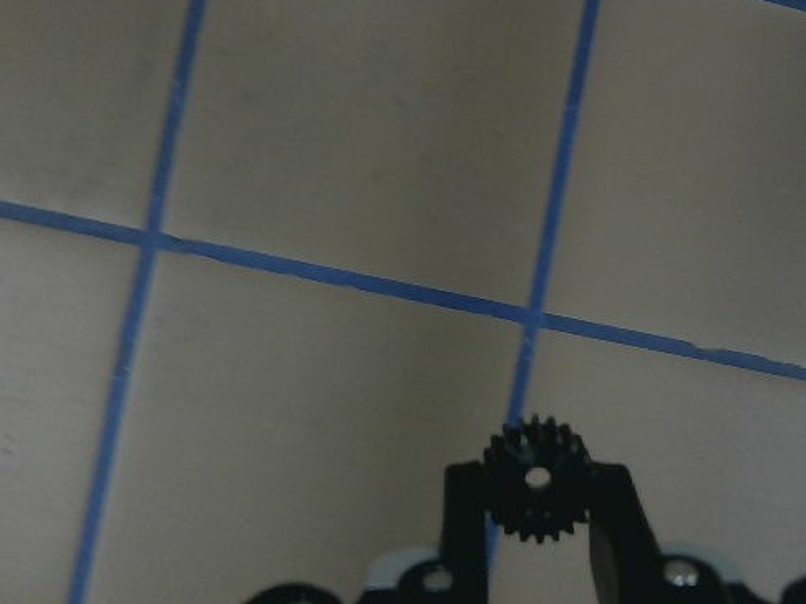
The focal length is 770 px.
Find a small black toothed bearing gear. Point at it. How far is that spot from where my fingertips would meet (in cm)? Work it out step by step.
Where the fingertips would meet: at (535, 513), depth ≈ 16.0 cm
Small black toothed bearing gear: at (536, 463), depth ≈ 14.9 cm
Forward = object depth - fingertip depth = 14.9 - 16.0 = -1.1 cm
Right of the fingertips ≈ -0.1 cm
Down from the fingertips ≈ -1.4 cm
Distance = √(forward² + right² + down²) = √((-1.1)² + (-0.1)² + (-1.4)²) = 1.8 cm
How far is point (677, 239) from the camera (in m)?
0.498
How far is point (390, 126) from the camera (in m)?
0.480
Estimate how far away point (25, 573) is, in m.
0.457
